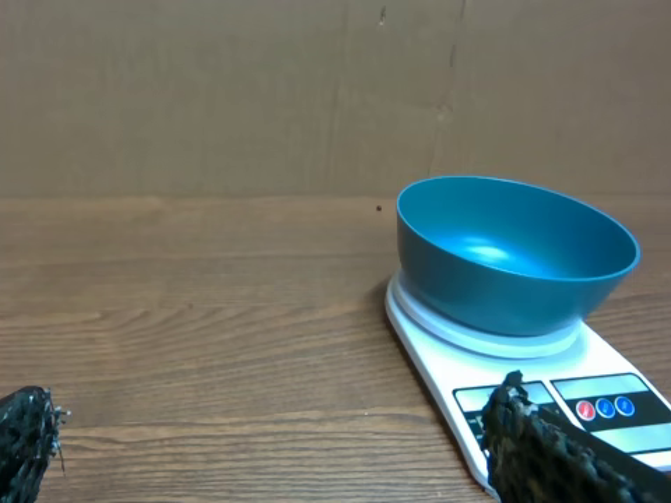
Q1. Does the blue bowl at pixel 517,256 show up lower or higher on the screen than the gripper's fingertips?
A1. higher

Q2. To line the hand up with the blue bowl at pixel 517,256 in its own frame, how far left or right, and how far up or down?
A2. right: 0.217 m / down: 0.109 m

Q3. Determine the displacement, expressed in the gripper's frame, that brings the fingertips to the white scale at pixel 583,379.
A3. right: 0.214 m / down: 0.145 m / forward: 0.172 m

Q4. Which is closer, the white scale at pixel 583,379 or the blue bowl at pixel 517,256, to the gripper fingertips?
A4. the white scale

